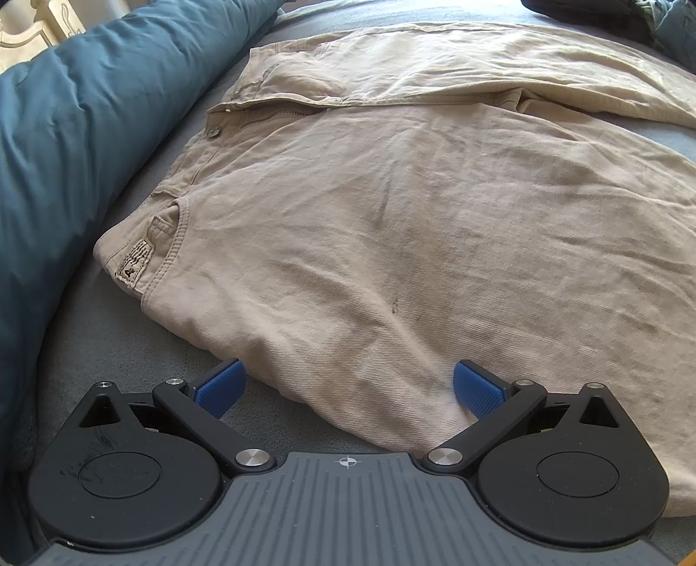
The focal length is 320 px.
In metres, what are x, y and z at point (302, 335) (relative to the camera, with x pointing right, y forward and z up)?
(-0.024, 0.158, -0.024)

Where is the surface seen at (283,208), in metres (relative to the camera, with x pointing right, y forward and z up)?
(-0.044, 0.203, 0.050)

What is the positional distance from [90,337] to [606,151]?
0.418 m

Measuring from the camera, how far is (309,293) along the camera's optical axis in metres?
0.172

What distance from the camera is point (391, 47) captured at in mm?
306

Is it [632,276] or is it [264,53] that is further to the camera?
[264,53]

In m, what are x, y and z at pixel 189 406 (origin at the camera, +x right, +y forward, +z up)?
(-0.046, 0.080, -0.034)

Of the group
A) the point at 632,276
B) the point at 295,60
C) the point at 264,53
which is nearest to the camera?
the point at 632,276

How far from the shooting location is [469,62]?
0.801 feet

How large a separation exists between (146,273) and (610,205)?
0.312 metres

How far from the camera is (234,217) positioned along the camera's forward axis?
207mm

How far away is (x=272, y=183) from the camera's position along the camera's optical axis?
216 mm

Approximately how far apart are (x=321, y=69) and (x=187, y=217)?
0.220 m

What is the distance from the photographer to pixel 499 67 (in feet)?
0.781

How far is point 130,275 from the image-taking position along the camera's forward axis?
197mm

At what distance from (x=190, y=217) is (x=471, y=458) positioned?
0.737 feet

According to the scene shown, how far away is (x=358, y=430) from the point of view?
0.138m

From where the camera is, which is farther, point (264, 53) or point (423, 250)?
point (264, 53)

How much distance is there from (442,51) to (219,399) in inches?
14.29

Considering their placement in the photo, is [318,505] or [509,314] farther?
[509,314]

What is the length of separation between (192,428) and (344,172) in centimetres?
18.0

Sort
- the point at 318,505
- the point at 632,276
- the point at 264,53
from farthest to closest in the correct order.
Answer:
1. the point at 264,53
2. the point at 632,276
3. the point at 318,505

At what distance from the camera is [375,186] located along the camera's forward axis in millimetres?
197
